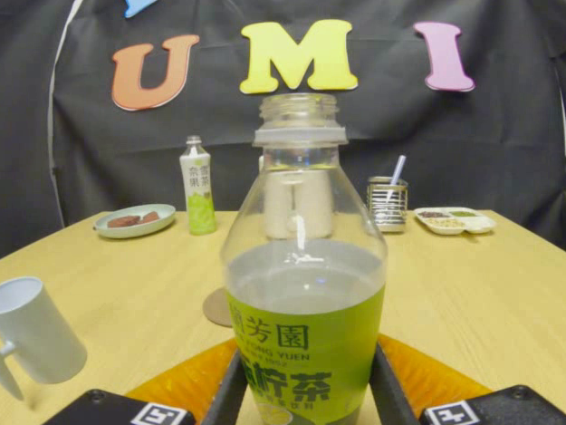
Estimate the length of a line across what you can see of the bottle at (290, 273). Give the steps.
Real size ≈ 5.8 cm
Opposite edges: (225, 283), (385, 261)
Size in pixels = √((385 - 225)² + (283 - 261)²) = 162 px
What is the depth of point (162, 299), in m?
0.31
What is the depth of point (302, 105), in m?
0.10
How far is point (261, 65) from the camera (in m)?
0.67
